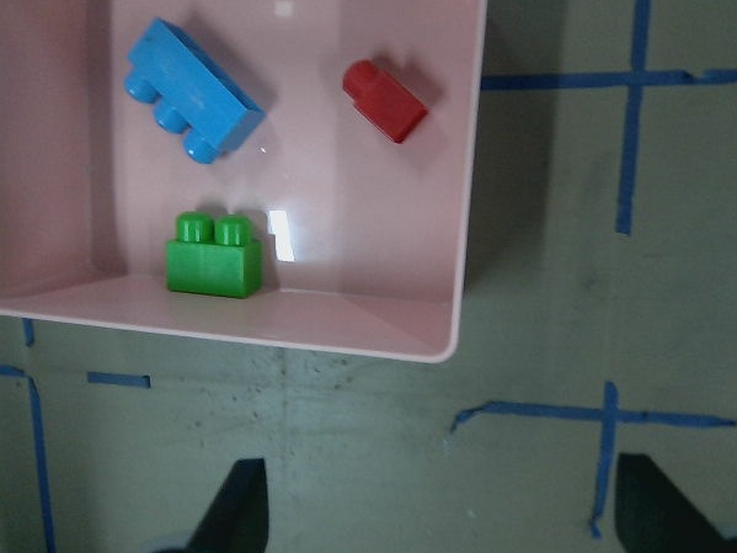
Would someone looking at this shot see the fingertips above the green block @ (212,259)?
No

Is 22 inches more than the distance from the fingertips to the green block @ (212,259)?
Yes

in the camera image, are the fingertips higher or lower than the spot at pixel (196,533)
Higher

